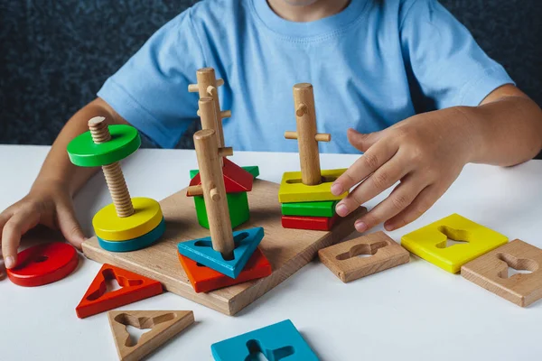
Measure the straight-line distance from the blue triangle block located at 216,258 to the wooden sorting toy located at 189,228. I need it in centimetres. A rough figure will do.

About 9 cm apart.

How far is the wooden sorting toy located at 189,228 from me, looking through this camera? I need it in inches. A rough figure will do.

29 in.

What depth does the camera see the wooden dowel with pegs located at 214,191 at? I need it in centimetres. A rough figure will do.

Somewhere near 63 cm.

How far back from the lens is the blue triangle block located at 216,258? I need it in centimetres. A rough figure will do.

The blue triangle block located at 216,258 sits about 65 cm away.

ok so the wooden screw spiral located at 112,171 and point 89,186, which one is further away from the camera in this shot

point 89,186

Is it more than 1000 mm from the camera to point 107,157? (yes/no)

no

